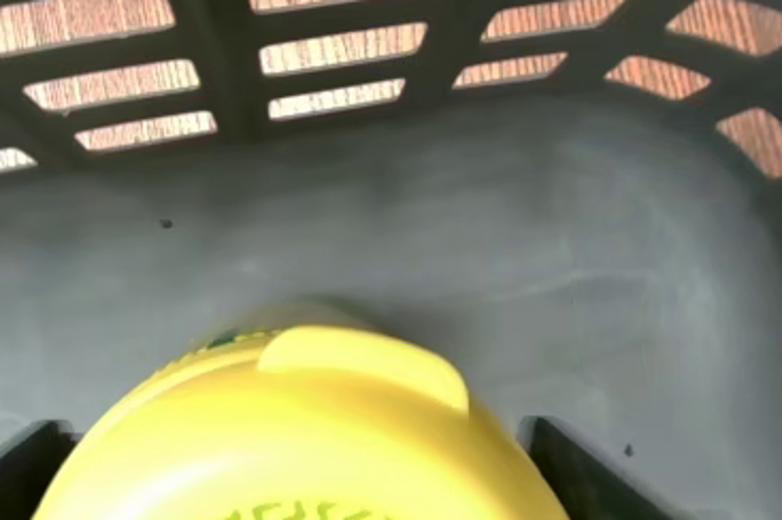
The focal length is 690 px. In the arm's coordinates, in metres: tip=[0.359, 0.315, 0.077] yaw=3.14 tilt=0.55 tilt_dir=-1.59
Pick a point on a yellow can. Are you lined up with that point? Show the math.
Yellow can: at (305, 467)
Going straight down, the gripper lands at: (292, 457)
Offset right in the picture ≈ 0.001 m
Offset up in the picture ≈ 0.007 m
Picture right, in the arm's axes = (cos(yaw), sin(yaw)) = (cos(3.14), sin(3.14)) = (-1.000, 0.002)
Picture up, in the arm's axes = (-sin(yaw), cos(yaw)) = (-0.002, -1.000)
Move = offset right × picture right + offset up × picture up = 0.001 × (-1.000, 0.002) + 0.007 × (-0.002, -1.000) = (-0.001, -0.007) m
Target = tip + move = (0.359, 0.315) + (-0.001, -0.007) = (0.358, 0.308) m
Length of the move = √((-0.001)² + (-0.007)²) = 0.007 m
Lined up (within 0.02 m)? 0.007 < 0.02, so yes
